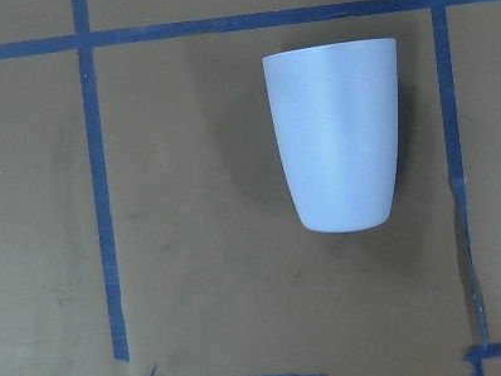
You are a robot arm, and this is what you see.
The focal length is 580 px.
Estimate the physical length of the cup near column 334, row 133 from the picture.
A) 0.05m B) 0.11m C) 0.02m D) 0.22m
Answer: B
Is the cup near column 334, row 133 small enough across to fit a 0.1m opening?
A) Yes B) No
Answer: A
